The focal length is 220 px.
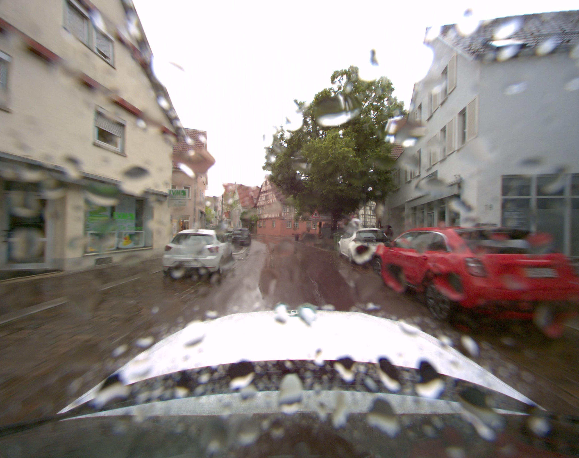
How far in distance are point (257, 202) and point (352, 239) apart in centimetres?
3487

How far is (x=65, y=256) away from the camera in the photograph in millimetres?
6332

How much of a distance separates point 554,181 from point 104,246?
1596 centimetres

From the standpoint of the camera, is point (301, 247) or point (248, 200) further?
point (248, 200)

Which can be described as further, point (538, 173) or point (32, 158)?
point (538, 173)

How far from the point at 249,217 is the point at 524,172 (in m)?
42.6

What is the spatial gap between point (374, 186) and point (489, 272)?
1240 cm

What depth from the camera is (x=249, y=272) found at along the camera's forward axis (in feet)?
23.9

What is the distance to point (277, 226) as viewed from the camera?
36.6 meters

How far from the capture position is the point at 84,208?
675cm

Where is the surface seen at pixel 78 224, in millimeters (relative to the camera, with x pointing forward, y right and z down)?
(6594, -6540, -93)

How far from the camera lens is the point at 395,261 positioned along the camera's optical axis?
4939mm

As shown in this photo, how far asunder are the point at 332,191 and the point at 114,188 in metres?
11.5

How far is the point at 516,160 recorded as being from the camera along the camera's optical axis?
7225 mm

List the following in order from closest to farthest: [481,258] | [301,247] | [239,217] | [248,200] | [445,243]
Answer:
[481,258]
[445,243]
[301,247]
[239,217]
[248,200]

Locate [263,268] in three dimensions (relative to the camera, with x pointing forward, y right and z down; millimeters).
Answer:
(7942, -1090, 1488)

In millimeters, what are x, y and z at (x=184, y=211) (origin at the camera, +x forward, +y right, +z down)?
(19774, -9958, -1433)

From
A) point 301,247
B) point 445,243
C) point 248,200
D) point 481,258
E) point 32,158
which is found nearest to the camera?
point 481,258

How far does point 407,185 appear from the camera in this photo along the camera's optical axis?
14.4 meters

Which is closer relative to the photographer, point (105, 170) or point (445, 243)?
point (445, 243)

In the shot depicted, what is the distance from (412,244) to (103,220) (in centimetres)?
940

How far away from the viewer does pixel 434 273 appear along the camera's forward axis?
3641mm

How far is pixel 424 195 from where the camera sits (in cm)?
1114
